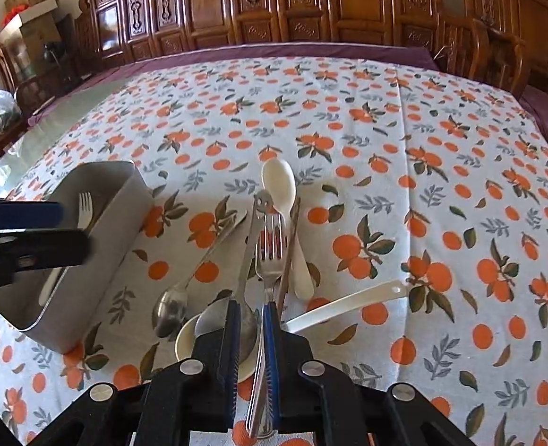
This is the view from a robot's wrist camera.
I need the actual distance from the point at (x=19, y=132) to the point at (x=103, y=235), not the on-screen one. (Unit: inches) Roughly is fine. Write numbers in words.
seventy-four inches
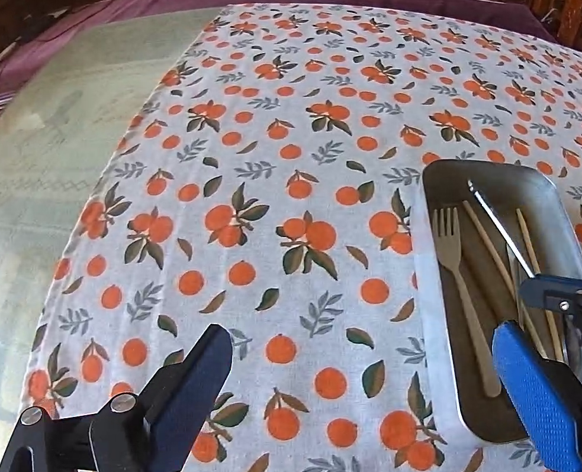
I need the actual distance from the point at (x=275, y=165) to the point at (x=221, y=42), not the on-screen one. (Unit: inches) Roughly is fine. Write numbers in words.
twelve inches
